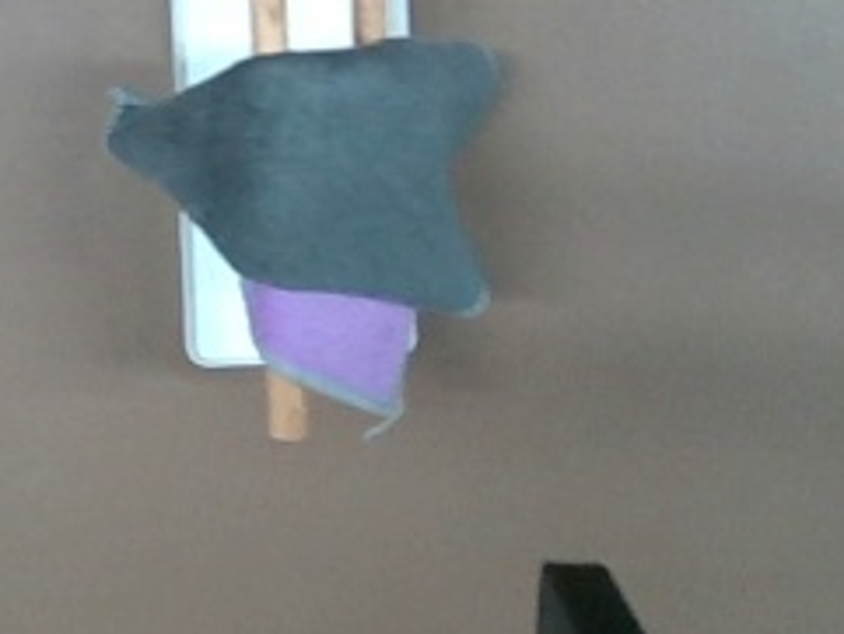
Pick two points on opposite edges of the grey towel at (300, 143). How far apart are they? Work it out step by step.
Actual span: about 8.5 cm
Opposite edges: (294, 288), (305, 54)
Apparent span = sqrt((305 - 294)^2 + (288 - 54)^2) = 234 px
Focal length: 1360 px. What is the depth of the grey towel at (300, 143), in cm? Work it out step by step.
Depth = focal length * actual span / apparent span = 1360 * 8.5 / 234 = 49.4 cm
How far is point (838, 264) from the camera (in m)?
0.635
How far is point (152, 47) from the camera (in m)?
0.625
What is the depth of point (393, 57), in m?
0.507
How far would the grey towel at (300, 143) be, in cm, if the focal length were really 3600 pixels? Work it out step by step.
Depth = focal length * actual span / apparent span = 3600 * 8.5 / 234 = 130.8 cm
